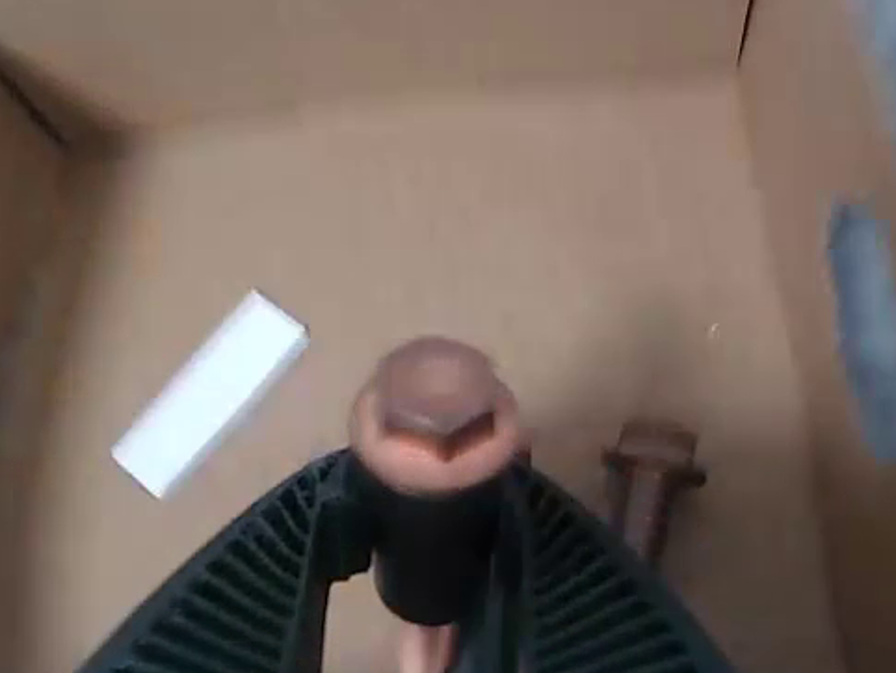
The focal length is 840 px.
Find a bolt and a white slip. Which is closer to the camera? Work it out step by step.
Bolt: at (432, 422), depth ≈ 10.2 cm
White slip: at (212, 396), depth ≈ 20.1 cm
Depths: 10.2 < 20.1
Answer: bolt
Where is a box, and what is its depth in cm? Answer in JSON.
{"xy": [424, 4], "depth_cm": 20.1}
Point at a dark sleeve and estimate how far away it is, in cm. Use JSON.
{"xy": [424, 571], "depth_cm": 12.0}
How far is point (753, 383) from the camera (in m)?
0.18
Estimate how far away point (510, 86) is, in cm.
22.4
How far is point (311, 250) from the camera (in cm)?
21.7
